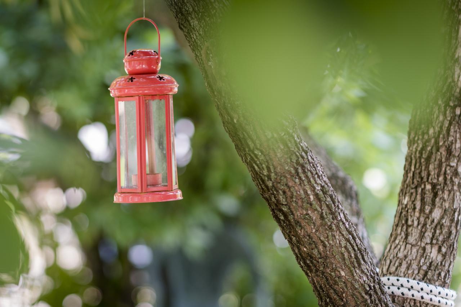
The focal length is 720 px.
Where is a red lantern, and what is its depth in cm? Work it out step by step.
Position in the image: (144, 129)
Edge pixels: (142, 17), (147, 201)
Apparent size = sqrt((147 - 142)^2 + (201 - 17)^2) = 184 px
Real size ≈ 27.3 cm
Depth = focal length * real size / apparent size = 720 * 27.3 / 184 = 106.8 cm
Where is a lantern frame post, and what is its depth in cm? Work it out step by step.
Position in the image: (142, 143)
Edge pixels: (145, 96), (148, 191)
Apparent size = sqrt((148 - 145)^2 + (191 - 96)^2) = 95 px
Real size ≈ 14.0 cm
Depth = focal length * real size / apparent size = 720 * 14.0 / 95 = 106.1 cm
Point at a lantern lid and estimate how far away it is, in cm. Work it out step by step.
Position in the image: (143, 85)
Edge pixels: (108, 88), (177, 83)
Apparent size = sqrt((177 - 108)^2 + (88 - 83)^2) = 69 px
Real size ≈ 9.7 cm
Depth = focal length * real size / apparent size = 720 * 9.7 / 69 = 101.2 cm
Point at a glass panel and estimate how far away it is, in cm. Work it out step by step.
Position in the image: (128, 144)
Edge pixels: (126, 101), (129, 188)
Apparent size = sqrt((129 - 126)^2 + (188 - 101)^2) = 87 px
Real size ≈ 13.1 cm
Depth = focal length * real size / apparent size = 720 * 13.1 / 87 = 108.4 cm
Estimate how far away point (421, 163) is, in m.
1.017
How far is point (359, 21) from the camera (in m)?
0.514
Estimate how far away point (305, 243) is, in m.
0.900
